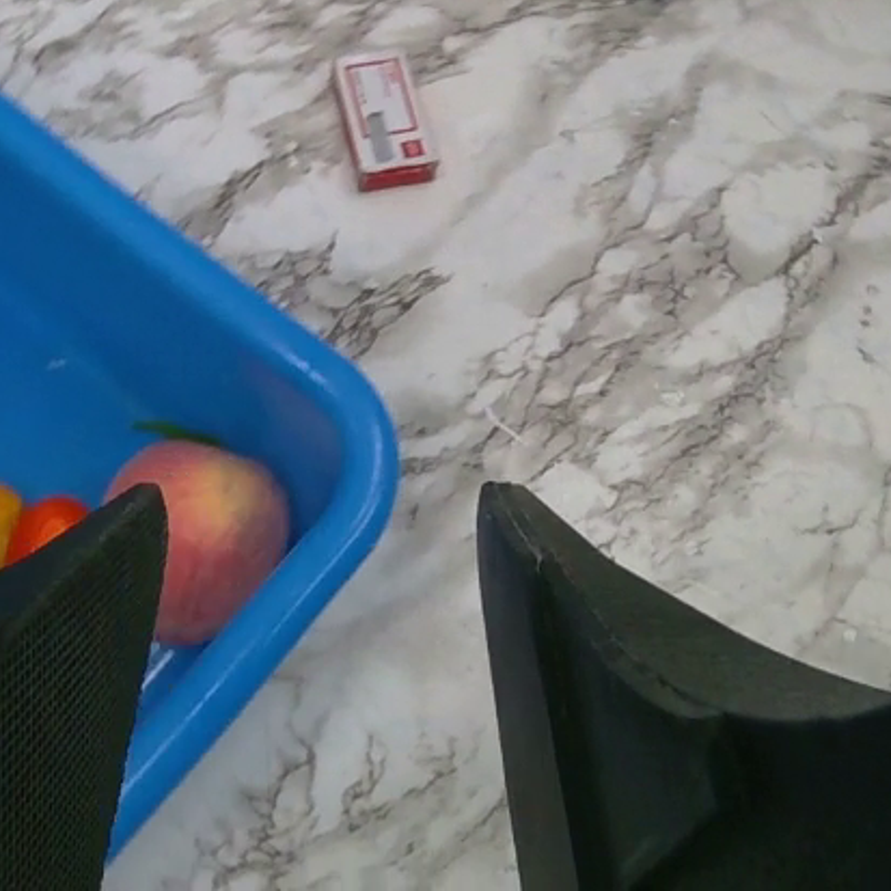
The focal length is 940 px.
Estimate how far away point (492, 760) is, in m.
0.368
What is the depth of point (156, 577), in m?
0.139
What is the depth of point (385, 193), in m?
0.455
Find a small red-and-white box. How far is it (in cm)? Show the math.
Position in the image: (374, 83)
Opposite edges: (346, 129), (421, 110)
Apparent size = √((421 - 346)² + (129 - 110)²) = 77 px
Actual size ≈ 3.8 cm
Distance = focal length · actual size / apparent size = 940 · 3.8 / 77 = 46.4 cm
